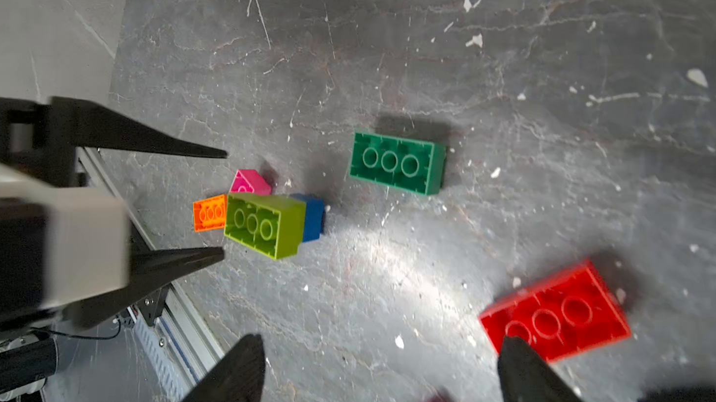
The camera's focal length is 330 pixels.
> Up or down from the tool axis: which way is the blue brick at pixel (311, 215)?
down
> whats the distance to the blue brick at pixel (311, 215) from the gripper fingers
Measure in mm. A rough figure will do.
188
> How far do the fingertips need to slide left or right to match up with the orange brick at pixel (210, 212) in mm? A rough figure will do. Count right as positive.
-198
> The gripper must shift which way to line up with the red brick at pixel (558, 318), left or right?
right
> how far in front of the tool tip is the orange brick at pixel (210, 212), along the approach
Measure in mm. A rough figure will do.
243
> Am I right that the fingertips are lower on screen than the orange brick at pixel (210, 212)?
yes
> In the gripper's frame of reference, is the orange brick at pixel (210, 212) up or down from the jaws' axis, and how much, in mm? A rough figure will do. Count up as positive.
-124
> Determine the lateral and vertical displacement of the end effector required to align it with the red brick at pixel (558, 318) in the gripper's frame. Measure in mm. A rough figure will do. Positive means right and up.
(89, -57)
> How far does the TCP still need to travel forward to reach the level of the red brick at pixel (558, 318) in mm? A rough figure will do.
59
